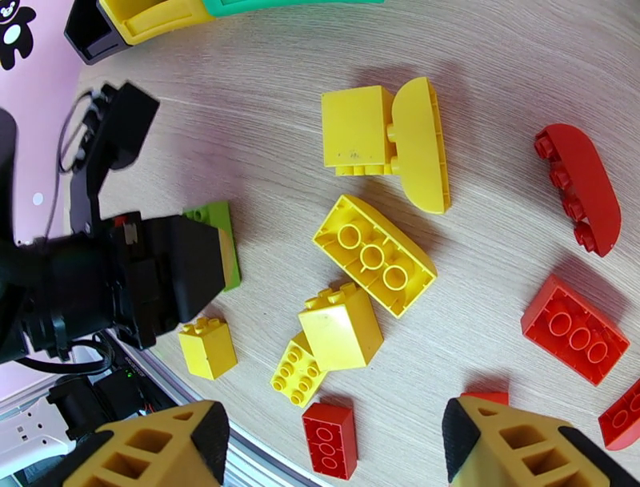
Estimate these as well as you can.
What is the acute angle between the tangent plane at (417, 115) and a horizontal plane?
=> 1°.
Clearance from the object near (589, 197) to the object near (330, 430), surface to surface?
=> 17.9 cm.
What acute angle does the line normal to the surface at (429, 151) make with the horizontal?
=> 89°.
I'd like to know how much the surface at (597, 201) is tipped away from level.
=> 1°.
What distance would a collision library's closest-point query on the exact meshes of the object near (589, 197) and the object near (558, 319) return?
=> 2.0 cm.
